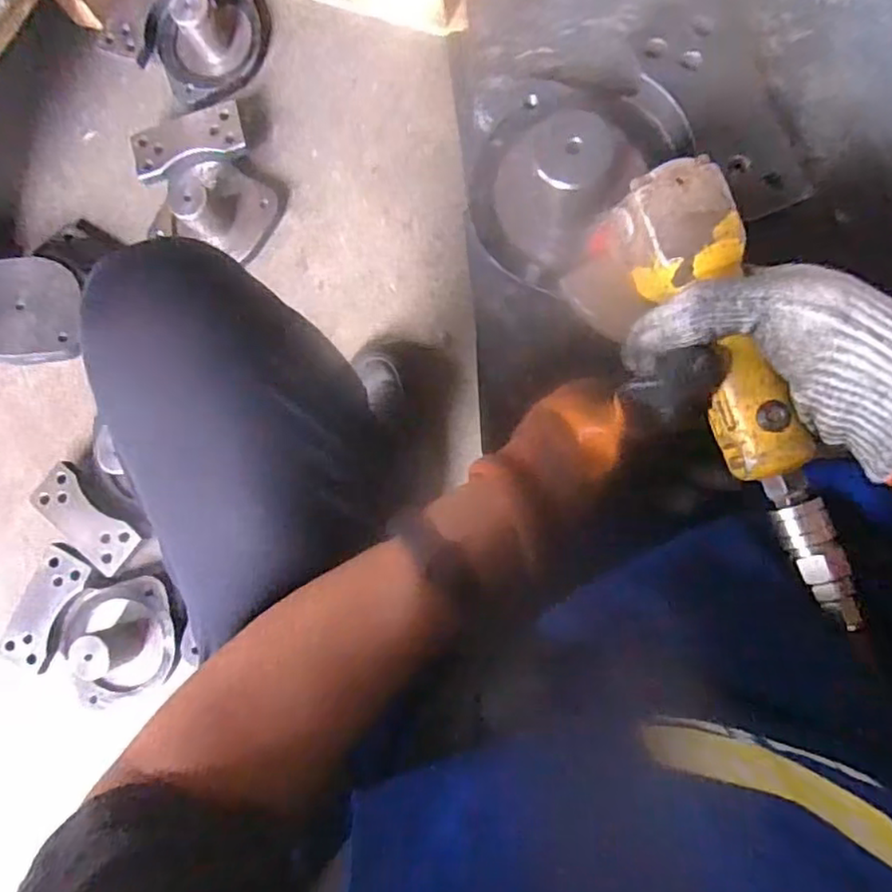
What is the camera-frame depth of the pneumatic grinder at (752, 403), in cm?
33.0
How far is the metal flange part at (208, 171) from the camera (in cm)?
79.7
